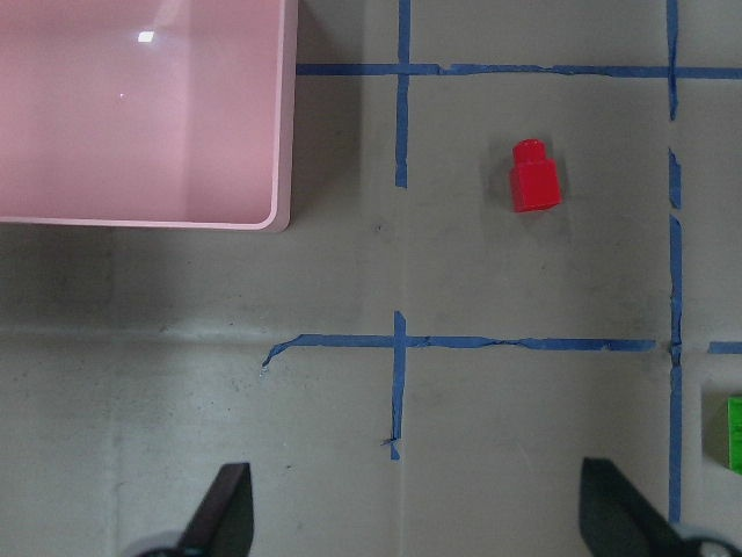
required lateral move for the red block = right
depth to the red block (inches) = 17.2
the red block up/down offset (gripper frame) (inches; count up as positive) = 4.2
